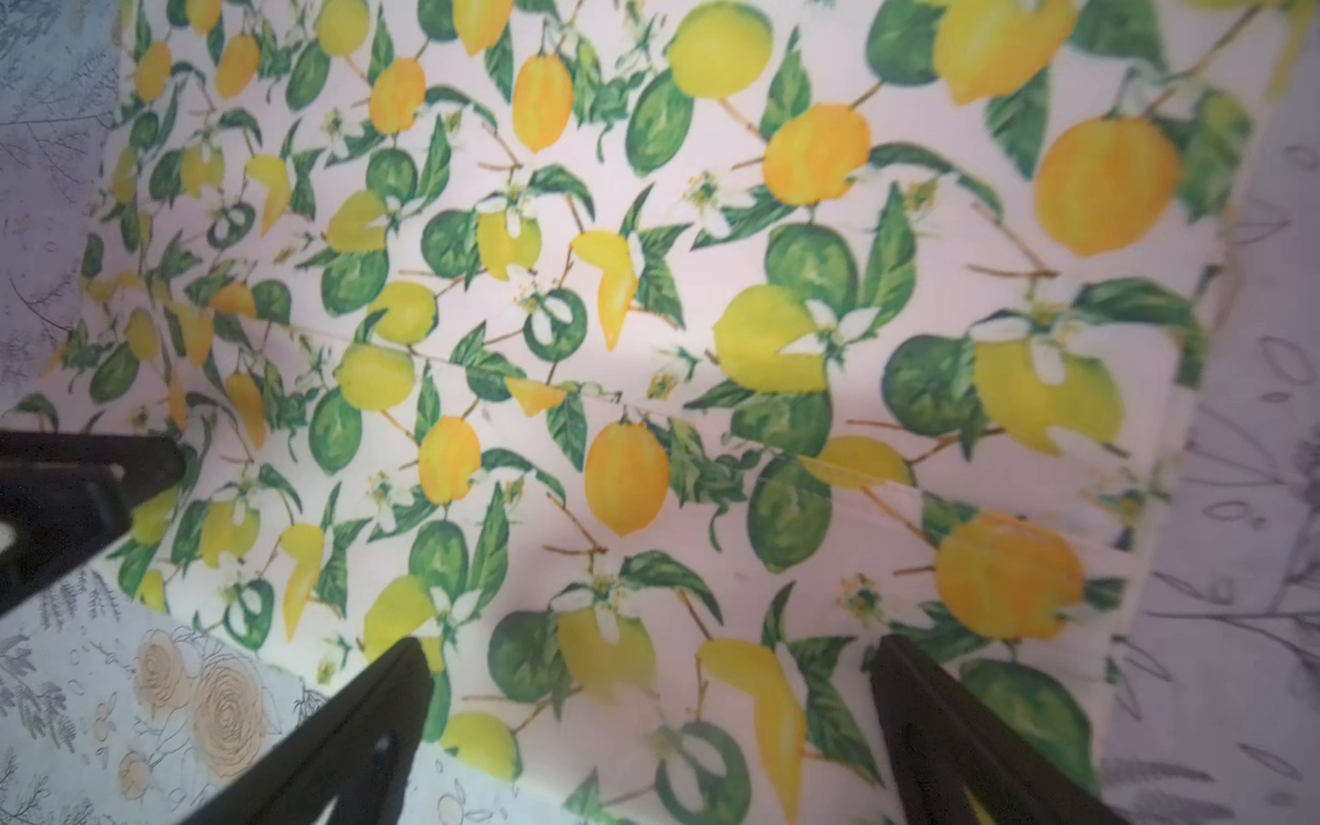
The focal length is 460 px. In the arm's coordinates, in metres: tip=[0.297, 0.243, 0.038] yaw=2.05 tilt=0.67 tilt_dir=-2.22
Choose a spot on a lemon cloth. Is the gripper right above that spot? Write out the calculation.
Lemon cloth: at (662, 345)
Where the gripper would land: (675, 629)
Error right in the picture ~ -0.002 m
Error up in the picture ~ 0.066 m
Picture right, in the arm's axes = (cos(yaw), sin(yaw)) = (cos(2.05), sin(2.05)) = (-0.461, 0.887)
Picture up, in the arm's axes = (-sin(yaw), cos(yaw)) = (-0.887, -0.461)
Move = error right * picture right + error up * picture up = -0.002 * (-0.461, 0.887) + 0.066 * (-0.887, -0.461) = (-0.058, -0.032) m
Goal = tip + move = (0.297, 0.243) + (-0.058, -0.032) = (0.239, 0.211) m
Distance to move = sqrt((-0.058)**2 + (-0.032)**2) = 0.066 m
Lined up (within 0.02 m)? 0.066 >= 0.02, so no
